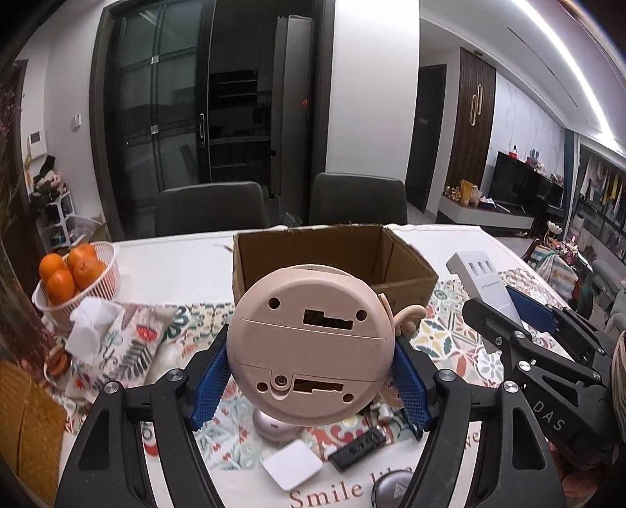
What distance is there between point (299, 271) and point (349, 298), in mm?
22 millimetres
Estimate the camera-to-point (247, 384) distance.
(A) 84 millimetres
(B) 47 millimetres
(A)
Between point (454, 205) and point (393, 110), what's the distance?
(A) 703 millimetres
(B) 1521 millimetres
(B)
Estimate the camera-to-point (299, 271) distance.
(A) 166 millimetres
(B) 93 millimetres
(B)
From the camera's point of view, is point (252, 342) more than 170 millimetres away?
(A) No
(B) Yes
(A)
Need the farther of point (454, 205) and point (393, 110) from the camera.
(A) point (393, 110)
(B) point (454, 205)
(B)
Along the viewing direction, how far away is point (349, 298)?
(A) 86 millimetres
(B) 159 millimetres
(A)
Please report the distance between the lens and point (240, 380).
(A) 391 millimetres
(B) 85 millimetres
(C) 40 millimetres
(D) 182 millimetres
(B)
